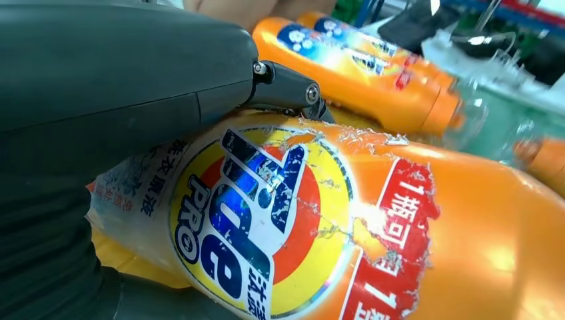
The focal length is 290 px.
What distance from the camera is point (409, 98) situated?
0.308 meters

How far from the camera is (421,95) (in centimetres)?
30.6
